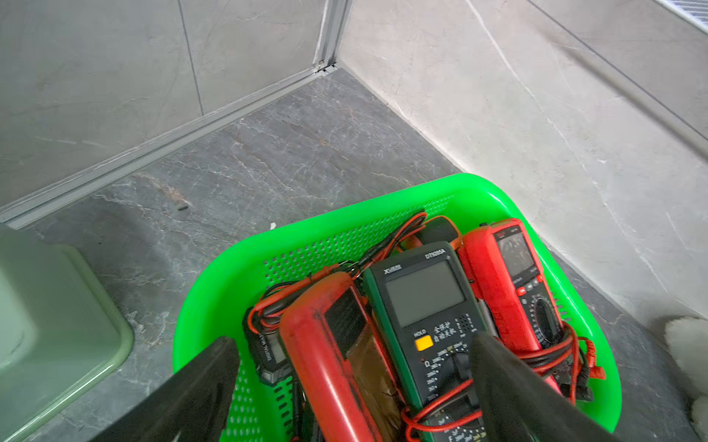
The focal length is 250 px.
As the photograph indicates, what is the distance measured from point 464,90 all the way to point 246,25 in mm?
360

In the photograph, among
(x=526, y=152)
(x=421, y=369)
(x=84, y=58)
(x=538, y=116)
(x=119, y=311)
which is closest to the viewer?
(x=421, y=369)

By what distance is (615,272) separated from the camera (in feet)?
1.478

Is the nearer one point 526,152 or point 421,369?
point 421,369

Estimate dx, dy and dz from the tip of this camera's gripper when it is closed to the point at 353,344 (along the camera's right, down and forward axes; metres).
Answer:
(0.000, 0.043, 0.090)

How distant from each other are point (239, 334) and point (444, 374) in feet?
0.565

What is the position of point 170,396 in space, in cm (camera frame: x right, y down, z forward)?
(-4.5, 4.2, 6.0)

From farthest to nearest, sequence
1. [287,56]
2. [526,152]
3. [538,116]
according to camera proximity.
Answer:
[287,56]
[526,152]
[538,116]

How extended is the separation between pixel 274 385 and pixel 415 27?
0.512 metres

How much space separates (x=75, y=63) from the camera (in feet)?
0.798

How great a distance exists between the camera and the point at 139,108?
1.053 feet

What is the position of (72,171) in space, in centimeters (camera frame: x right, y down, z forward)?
(-34.8, -4.5, 30.6)

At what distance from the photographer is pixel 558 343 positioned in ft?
0.827

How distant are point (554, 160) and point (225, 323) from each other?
0.510 m

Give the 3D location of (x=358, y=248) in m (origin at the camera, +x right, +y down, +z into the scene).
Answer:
(0.006, 0.040, 0.285)

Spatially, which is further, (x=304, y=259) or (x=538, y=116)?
(x=538, y=116)

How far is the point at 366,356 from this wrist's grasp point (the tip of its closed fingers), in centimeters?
11.4

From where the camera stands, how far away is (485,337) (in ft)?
0.277

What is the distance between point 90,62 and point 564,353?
21.43 inches

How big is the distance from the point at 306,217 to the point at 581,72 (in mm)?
415

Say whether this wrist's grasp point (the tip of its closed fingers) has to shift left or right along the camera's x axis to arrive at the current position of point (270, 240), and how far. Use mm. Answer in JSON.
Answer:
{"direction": "left", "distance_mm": 68}

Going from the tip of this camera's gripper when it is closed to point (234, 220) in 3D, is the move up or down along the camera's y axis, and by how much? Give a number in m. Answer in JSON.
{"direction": "up", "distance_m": 0.040}

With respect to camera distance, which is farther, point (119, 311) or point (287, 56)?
point (287, 56)

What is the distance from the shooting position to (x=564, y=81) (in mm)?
351

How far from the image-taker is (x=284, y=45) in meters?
0.446

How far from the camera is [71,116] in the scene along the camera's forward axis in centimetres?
27.0

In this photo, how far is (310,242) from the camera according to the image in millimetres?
219
